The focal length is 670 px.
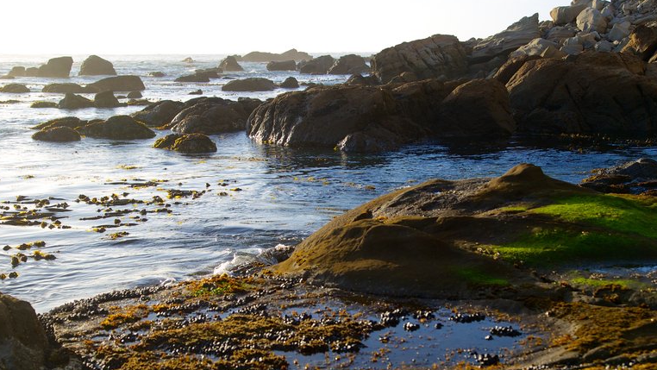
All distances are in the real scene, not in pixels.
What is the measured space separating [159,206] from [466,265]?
547 inches

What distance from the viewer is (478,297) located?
12.0 meters

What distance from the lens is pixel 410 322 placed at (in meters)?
11.3

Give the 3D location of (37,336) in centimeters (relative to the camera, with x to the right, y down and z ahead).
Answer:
(-462, 241, 1037)

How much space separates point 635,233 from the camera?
13755 millimetres

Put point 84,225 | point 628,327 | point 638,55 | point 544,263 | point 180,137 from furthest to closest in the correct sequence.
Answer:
point 638,55
point 180,137
point 84,225
point 544,263
point 628,327

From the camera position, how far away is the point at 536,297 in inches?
460

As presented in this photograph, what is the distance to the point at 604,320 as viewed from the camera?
1031 cm

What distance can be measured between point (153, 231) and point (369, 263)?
8.97 meters

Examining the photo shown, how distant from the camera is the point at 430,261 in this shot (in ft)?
43.2

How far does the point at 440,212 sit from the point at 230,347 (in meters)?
7.54

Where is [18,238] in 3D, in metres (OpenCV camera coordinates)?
(-8.94, 1.54, 18.89)

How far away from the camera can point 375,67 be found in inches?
2670

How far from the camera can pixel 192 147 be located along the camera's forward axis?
38.2 m

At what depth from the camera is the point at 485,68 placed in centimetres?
6835

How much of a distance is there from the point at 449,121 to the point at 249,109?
631 inches

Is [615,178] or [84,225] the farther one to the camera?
[615,178]

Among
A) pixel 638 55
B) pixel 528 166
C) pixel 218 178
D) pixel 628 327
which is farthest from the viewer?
pixel 638 55

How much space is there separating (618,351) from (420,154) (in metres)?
26.1

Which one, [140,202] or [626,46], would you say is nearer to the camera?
[140,202]

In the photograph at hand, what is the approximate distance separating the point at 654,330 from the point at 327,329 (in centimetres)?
487

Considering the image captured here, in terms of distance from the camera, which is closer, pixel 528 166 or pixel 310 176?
pixel 528 166

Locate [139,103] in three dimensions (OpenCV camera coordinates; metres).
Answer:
(-18.60, -7.97, 65.42)
